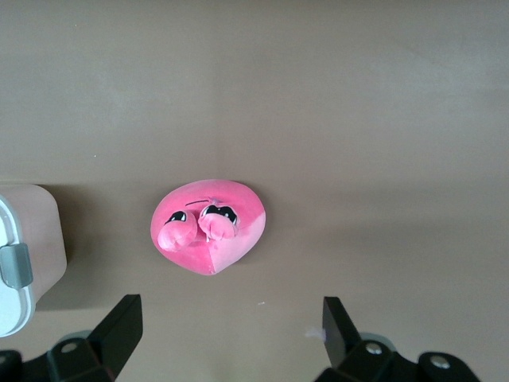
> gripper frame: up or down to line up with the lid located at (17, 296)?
To aim directly at the lid located at (17, 296), the end effector must shift, in its own frame, down.
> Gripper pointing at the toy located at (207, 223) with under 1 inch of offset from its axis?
nope
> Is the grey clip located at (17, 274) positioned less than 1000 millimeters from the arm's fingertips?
yep
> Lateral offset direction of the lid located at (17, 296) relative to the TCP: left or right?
Confirmed: left.
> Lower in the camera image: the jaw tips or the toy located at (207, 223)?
The jaw tips are lower in the camera image.
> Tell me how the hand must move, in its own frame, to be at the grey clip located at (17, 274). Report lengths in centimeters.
Shift 32.4 centimeters left, 8.7 centimeters down and 26.0 centimeters forward.
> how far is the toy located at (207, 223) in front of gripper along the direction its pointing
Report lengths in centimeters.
23.9 centimeters from the fingertips.
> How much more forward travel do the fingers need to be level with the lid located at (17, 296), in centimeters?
27.1 centimeters in the pointing direction.
